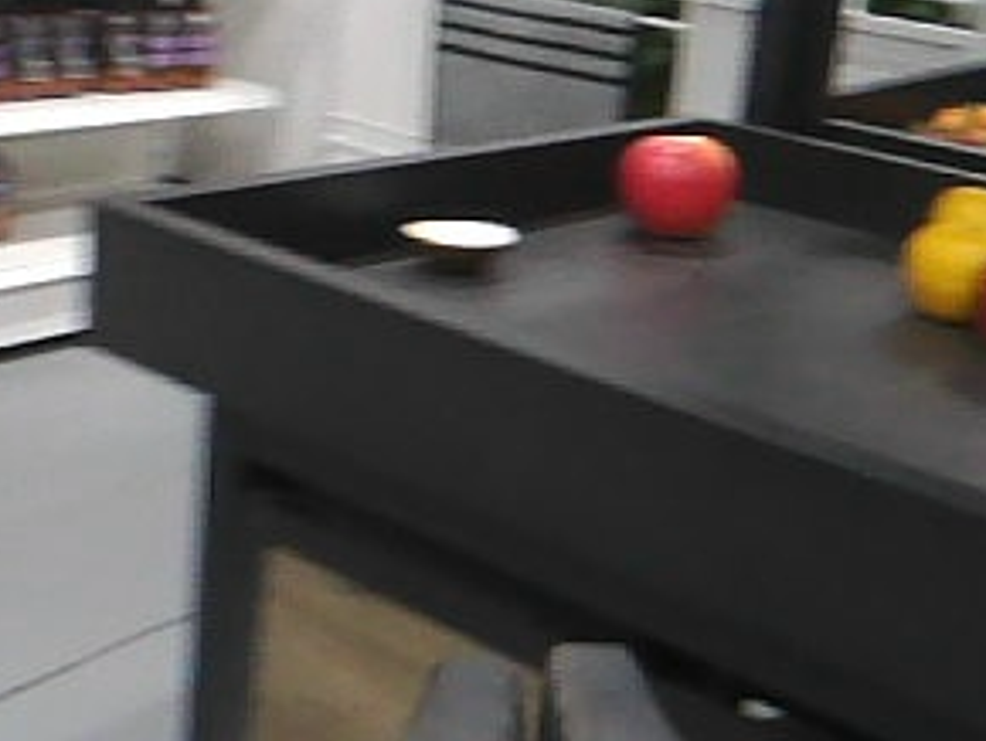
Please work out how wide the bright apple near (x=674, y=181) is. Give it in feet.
I'd say 0.3 feet.
